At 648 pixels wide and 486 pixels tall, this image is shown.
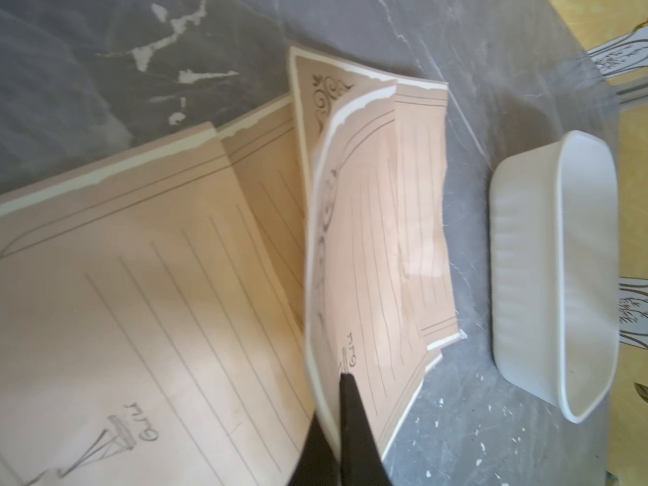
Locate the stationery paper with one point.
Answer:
(368, 252)

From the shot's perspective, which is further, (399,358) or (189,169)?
(399,358)

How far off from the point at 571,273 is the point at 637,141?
472 millimetres

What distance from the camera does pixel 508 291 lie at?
24.1 cm

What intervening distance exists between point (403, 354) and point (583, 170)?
0.281m

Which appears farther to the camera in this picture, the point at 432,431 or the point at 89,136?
the point at 432,431

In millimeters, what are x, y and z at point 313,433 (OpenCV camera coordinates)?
(-2, 45, 70)

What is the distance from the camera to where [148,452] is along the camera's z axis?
0.121 m

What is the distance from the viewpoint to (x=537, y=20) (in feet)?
1.066

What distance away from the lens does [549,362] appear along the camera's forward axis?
8.39 inches

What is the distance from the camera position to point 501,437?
29.0cm

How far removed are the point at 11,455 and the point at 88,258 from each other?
6.6cm

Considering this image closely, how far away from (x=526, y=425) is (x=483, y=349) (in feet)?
0.465

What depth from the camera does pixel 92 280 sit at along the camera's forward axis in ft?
0.358

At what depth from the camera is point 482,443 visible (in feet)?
0.890

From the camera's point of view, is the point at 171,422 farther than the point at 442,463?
No

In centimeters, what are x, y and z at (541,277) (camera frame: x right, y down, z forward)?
(17.7, 2.6, 21.4)

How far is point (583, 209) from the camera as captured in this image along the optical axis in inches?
11.70
